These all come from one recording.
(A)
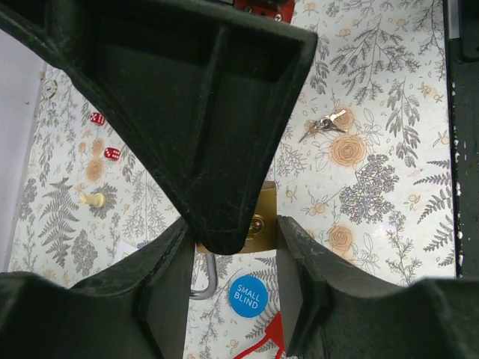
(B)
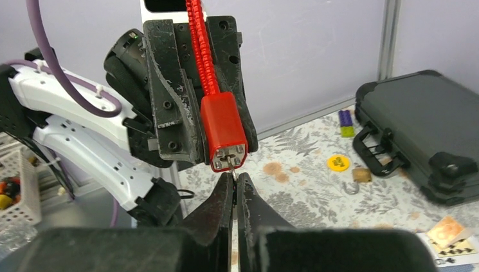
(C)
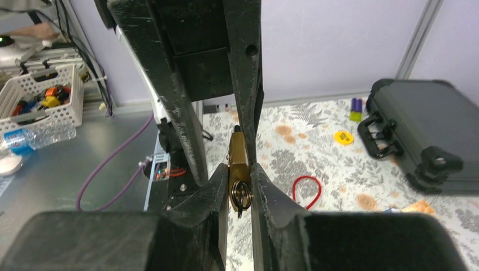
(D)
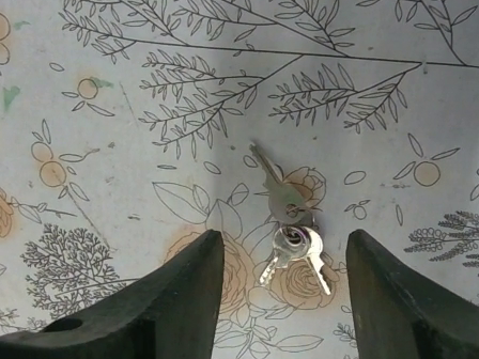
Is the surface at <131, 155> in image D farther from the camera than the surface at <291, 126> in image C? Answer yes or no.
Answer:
no
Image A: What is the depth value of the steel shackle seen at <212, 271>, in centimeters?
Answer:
about 42.6cm
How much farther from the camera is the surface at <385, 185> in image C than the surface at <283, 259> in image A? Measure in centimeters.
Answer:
42.5cm
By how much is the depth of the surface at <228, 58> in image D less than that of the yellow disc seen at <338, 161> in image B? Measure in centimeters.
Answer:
48.9cm
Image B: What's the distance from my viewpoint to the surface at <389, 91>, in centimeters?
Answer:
about 66.4cm
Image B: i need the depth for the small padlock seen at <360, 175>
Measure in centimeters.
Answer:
about 59.9cm
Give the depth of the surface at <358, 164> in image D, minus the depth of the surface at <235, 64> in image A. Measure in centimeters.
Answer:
7.2cm
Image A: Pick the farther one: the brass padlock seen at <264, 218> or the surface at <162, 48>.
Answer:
the brass padlock seen at <264, 218>
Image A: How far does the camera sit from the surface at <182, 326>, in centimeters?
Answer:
about 9.4cm
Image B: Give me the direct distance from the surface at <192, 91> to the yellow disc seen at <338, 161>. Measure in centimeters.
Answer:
about 55.9cm
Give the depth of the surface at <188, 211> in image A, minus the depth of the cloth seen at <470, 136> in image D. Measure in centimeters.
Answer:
-4.3cm
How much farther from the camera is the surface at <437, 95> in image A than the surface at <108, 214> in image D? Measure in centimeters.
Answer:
15.9cm
